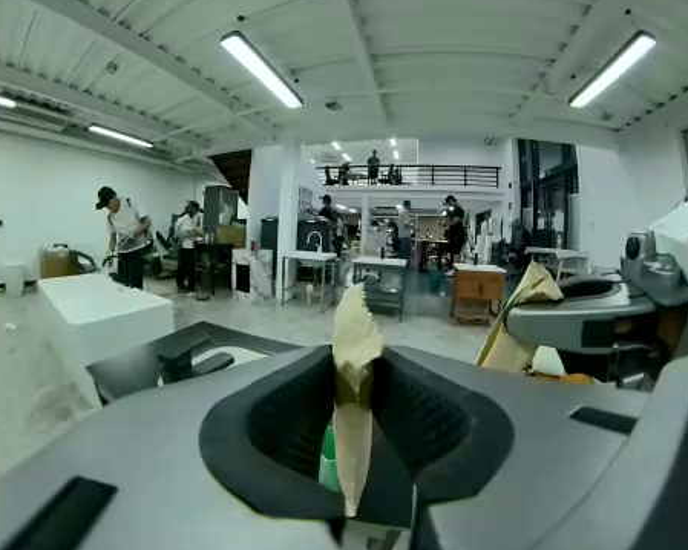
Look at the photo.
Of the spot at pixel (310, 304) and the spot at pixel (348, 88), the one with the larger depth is the spot at pixel (310, 304).
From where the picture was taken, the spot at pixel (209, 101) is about 2.6 m away.
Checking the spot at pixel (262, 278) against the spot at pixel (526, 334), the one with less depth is the spot at pixel (526, 334).
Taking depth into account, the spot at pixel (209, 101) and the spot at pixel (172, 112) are 0.9 m apart.
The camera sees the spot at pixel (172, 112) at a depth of 2.8 m.
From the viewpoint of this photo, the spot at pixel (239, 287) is 3.6 m away.
